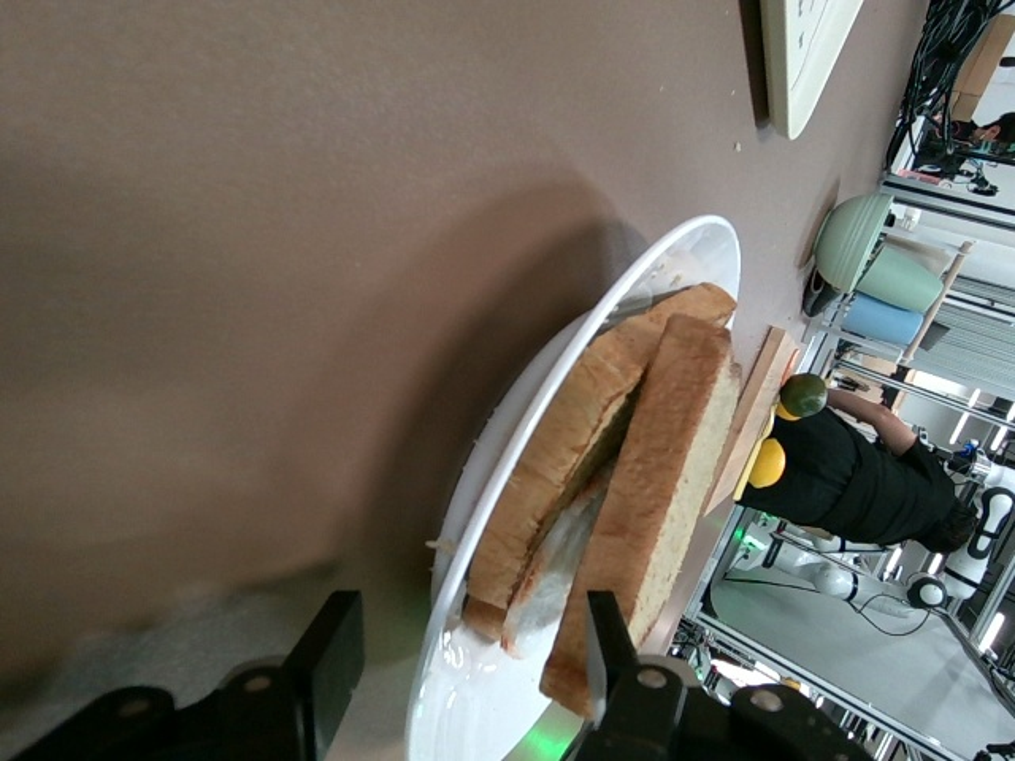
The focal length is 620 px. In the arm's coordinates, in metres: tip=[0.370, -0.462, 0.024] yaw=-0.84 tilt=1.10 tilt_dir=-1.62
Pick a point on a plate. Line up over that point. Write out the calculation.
Plate: pixel (478, 704)
Going straight down, the gripper lands at: (393, 563)
Gap right in the picture ≈ 0.006 m
Gap up in the picture ≈ -0.091 m
Picture right, in the arm's axes = (cos(yaw), sin(yaw)) = (cos(-0.84), sin(-0.84)) = (0.667, -0.745)
Picture up, in the arm's axes = (-sin(yaw), cos(yaw)) = (0.745, 0.667)
Move = gap right × picture right + gap up × picture up = 0.006 × (0.667, -0.745) + (-0.091) × (0.745, 0.667) = (-0.064, -0.065) m
New position = tip + move = (0.370, -0.462) + (-0.064, -0.065) = (0.306, -0.527) m
Distance to move = √((-0.064)² + (-0.065)²) = 0.091 m
Already lined up (within 0.02 m)? 0.091 ≥ 0.02, so no
